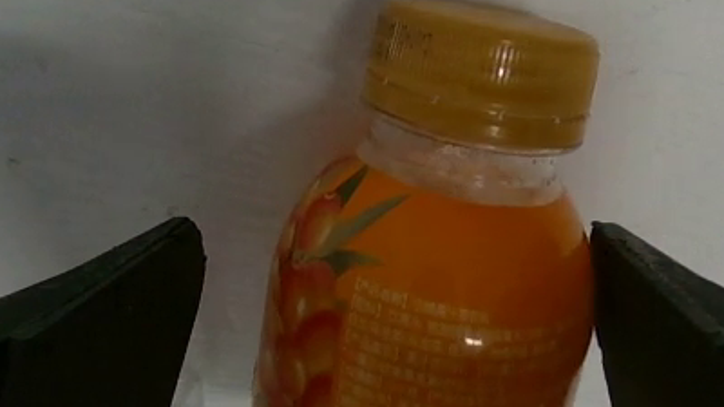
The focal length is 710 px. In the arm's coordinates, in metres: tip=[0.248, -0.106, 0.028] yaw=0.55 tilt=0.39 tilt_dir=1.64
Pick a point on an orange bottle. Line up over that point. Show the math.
Orange bottle: at (428, 321)
Going straight down, the gripper lands at: (391, 236)
Gap right in the image: about 0.000 m
Gap up in the image: about 0.013 m, ignoring height (the point only appears below the landing spot because of the viewpoint)
Image right, in the arm's axes = (cos(yaw), sin(yaw)) = (cos(0.55), sin(0.55)) = (0.853, 0.523)
Image up, in the arm's axes = (-sin(yaw), cos(yaw)) = (-0.523, 0.853)
Move = gap right * image right + gap up * image up = 0.000 * (0.853, 0.523) + 0.013 * (-0.523, 0.853) = (-0.007, 0.011) m
Goal = tip + move = (0.248, -0.106) + (-0.007, 0.011) = (0.241, -0.095) m
Distance to move = sqrt((-0.007)^2 + 0.011^2) = 0.013 m
Already lined up (within 0.02 m)? 0.013 < 0.02, so yes
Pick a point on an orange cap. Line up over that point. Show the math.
Orange cap: at (489, 76)
Going straight down, the gripper lands at: (391, 236)
Gap right in the image: about 0.013 m
Gap up in the image: about 0.044 m
Image right, in the arm's axes = (cos(yaw), sin(yaw)) = (cos(0.55), sin(0.55)) = (0.853, 0.523)
Image up, in the arm's axes = (-sin(yaw), cos(yaw)) = (-0.523, 0.853)
Move = gap right * image right + gap up * image up = 0.013 * (0.853, 0.523) + 0.044 * (-0.523, 0.853) = (-0.012, 0.044) m
Goal = tip + move = (0.248, -0.106) + (-0.012, 0.044) = (0.236, -0.062) m
Distance to move = sqrt((-0.012)^2 + 0.044^2) = 0.046 m
Already lined up (within 0.02 m)? 0.046 >= 0.02, so no
